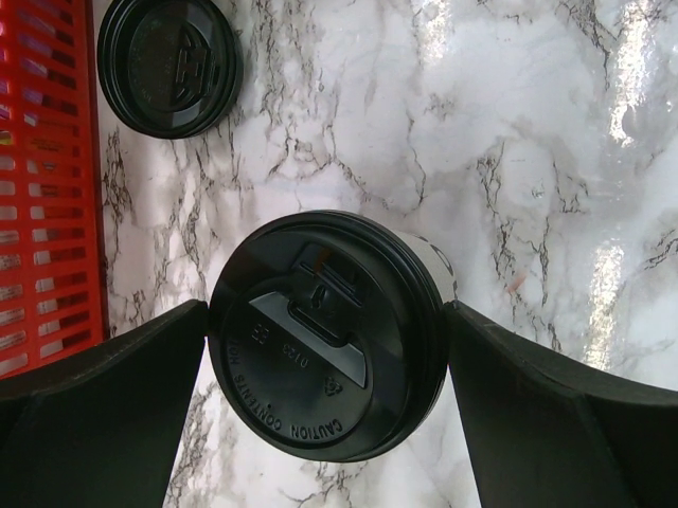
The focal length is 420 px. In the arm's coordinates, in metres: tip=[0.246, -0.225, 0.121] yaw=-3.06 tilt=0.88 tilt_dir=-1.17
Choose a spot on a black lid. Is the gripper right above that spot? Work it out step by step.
Black lid: pixel (171, 53)
Where the gripper would land: (324, 311)
Offset right in the image ≈ -0.137 m
Offset up in the image ≈ 0.144 m
Image right, in the arm's axes = (cos(yaw), sin(yaw)) = (cos(-3.06), sin(-3.06)) = (-0.997, -0.082)
Image up, in the arm's axes = (-sin(yaw), cos(yaw)) = (0.082, -0.997)
Move = offset right × image right + offset up × image up = -0.137 × (-0.997, -0.082) + 0.144 × (0.082, -0.997) = (0.148, -0.132) m
Goal = tip + move = (0.246, -0.225) + (0.148, -0.132) = (0.394, -0.357) m
Distance to move = √(0.148² + (-0.132)²) = 0.198 m
Lined up (within 0.02 m)? 0.198 ≥ 0.02, so no
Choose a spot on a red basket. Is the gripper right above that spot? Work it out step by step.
Red basket: pixel (50, 280)
Where the gripper would land: (324, 311)
Offset right in the image ≈ -0.220 m
Offset up in the image ≈ -0.001 m
Image right, in the arm's axes = (cos(yaw), sin(yaw)) = (cos(-3.06), sin(-3.06)) = (-0.997, -0.082)
Image up, in the arm's axes = (-sin(yaw), cos(yaw)) = (0.082, -0.997)
Move = offset right × image right + offset up × image up = -0.220 × (-0.997, -0.082) + (-0.001) × (0.082, -0.997) = (0.219, 0.019) m
Goal = tip + move = (0.246, -0.225) + (0.219, 0.019) = (0.465, -0.206) m
Distance to move = √(0.219² + 0.019²) = 0.220 m
Lined up (within 0.02 m)? 0.220 ≥ 0.02, so no
